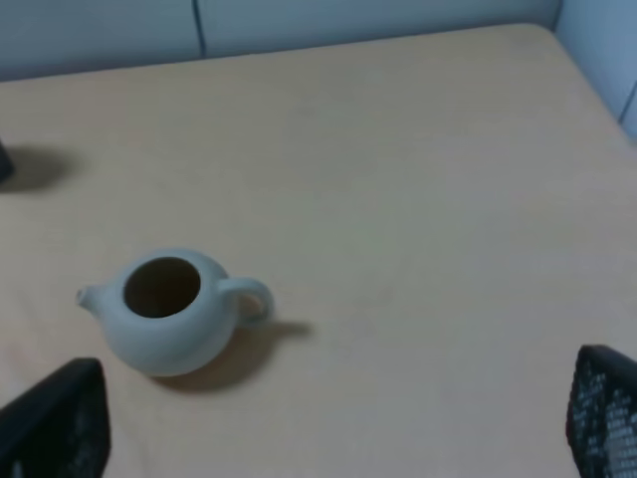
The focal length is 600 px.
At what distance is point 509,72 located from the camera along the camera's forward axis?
24.76 inches

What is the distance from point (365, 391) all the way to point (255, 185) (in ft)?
0.70

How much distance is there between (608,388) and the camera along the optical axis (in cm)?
10.2

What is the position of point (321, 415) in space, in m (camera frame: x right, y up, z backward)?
(0.001, -0.114, -0.395)

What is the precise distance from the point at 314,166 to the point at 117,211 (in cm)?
17.3

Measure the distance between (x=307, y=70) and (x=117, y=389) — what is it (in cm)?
38.0

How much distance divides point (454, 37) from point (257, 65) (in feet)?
0.72

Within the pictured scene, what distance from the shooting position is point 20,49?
0.63 meters

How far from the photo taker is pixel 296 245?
486 mm

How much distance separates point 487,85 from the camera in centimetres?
61.6

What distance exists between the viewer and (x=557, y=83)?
0.62 metres

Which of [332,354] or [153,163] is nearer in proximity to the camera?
[332,354]

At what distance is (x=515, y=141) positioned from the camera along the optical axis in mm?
561

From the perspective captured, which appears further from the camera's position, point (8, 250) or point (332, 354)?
point (8, 250)

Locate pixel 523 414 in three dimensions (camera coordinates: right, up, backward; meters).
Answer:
(0.130, -0.113, -0.394)

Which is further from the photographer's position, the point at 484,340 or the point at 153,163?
the point at 153,163

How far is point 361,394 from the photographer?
0.40 metres

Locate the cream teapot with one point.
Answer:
[174, 312]
